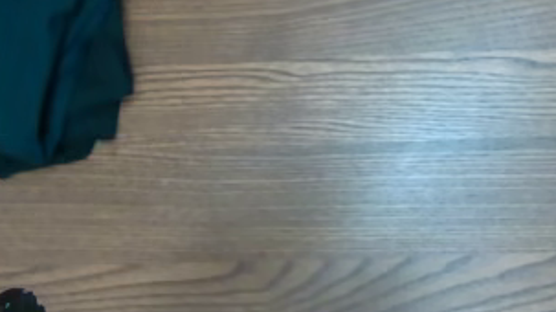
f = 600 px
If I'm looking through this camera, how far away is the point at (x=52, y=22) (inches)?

17.4 inches.

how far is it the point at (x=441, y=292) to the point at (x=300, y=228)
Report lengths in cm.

12.1 centimeters.

